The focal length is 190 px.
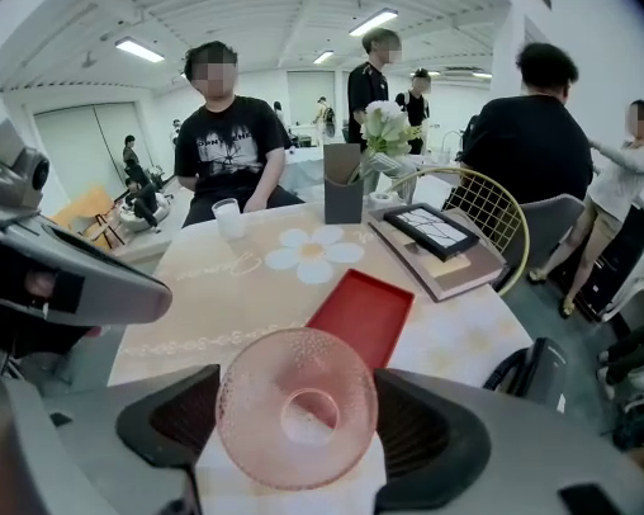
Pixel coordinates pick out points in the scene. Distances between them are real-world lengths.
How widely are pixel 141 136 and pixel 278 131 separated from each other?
5.259 meters

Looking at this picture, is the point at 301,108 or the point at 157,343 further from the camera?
the point at 301,108

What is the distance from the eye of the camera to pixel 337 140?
4.653 m

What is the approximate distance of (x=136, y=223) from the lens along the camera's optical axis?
80.32 inches

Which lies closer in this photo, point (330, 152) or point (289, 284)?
point (289, 284)

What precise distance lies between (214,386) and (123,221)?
3.511 m

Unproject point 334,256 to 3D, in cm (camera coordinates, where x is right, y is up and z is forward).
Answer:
(2.2, 0.1, 34.1)

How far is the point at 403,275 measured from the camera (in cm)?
30.3

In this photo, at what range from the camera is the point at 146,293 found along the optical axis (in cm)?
8.0

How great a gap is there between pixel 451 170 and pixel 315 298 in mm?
759

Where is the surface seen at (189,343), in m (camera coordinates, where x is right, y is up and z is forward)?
(-0.176, -0.114, 0.205)

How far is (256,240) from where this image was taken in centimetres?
38.5

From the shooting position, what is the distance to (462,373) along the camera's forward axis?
0.178m

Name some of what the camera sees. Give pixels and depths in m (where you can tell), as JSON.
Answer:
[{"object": "pink glass cup", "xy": [297, 405]}, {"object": "red tray", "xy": [360, 313], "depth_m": 0.244}]

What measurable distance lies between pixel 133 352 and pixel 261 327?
0.204 metres

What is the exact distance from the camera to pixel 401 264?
32.3 centimetres

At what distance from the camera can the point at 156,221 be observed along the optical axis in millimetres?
2149

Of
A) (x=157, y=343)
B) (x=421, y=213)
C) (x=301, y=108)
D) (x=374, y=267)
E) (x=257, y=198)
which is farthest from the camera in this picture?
(x=301, y=108)
